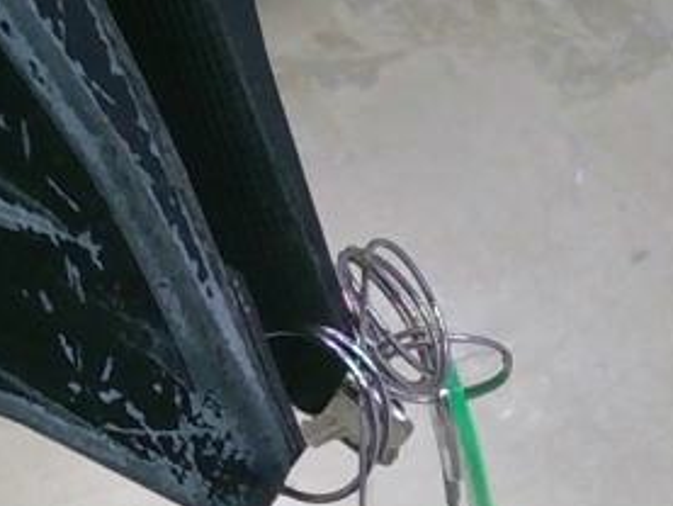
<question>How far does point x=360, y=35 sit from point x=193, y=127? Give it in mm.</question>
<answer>487 mm</answer>
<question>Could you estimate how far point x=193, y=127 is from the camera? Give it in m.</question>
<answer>0.118 m</answer>
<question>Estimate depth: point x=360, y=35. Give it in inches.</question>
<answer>23.4 in</answer>
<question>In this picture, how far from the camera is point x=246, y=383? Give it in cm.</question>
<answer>11.0 cm</answer>
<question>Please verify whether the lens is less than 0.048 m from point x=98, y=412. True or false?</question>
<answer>False</answer>
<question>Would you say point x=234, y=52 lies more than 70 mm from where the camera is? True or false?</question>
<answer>True</answer>
